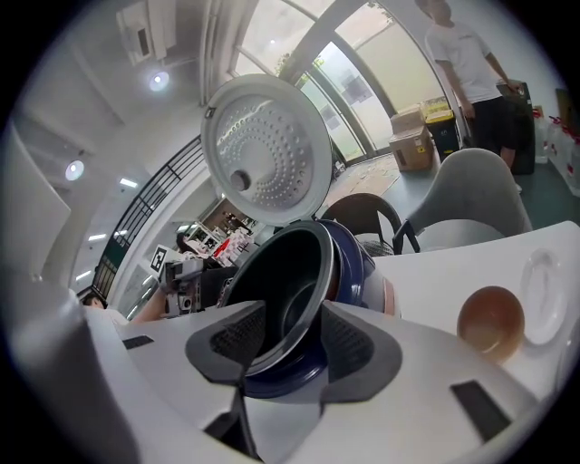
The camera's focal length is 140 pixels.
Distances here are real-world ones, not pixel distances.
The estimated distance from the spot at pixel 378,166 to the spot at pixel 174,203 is 17.4ft.
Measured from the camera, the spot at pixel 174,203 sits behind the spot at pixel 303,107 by 10.4ft.
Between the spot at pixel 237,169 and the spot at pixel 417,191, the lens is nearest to the spot at pixel 237,169.
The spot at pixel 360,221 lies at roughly 2.6ft from the camera.
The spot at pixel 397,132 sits 4.9ft from the camera.
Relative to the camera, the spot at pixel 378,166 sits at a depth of 7.3ft.
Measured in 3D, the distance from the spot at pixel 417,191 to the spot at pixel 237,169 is 6.2ft.
